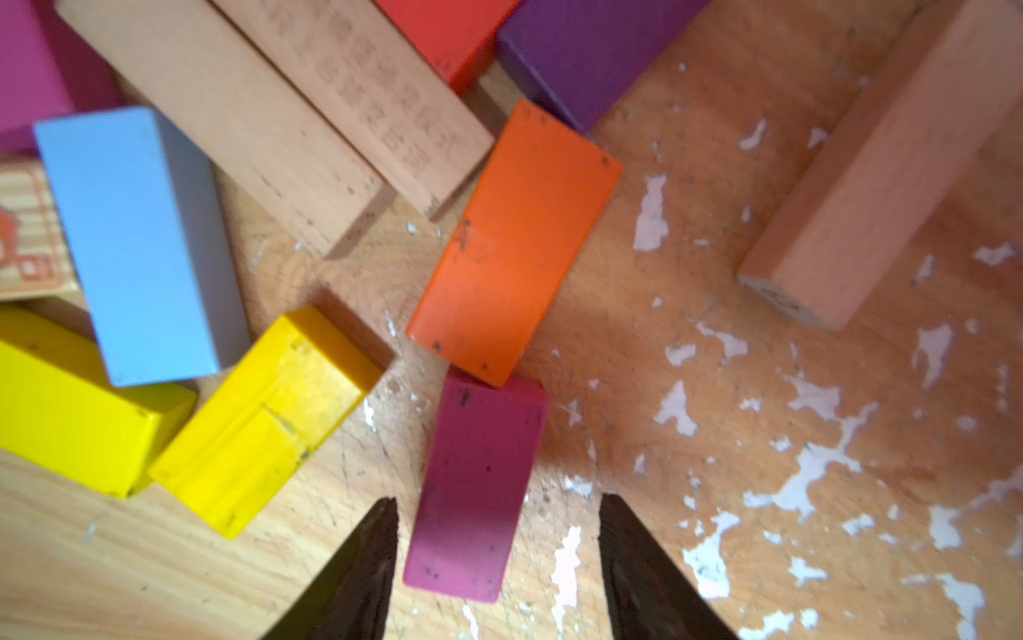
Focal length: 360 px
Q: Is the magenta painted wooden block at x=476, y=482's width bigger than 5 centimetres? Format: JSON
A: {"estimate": false}
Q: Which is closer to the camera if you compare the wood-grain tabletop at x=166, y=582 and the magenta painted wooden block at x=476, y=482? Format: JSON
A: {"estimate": "magenta painted wooden block"}
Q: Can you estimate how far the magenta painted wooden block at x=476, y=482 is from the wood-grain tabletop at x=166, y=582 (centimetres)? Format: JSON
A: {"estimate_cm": 11.7}
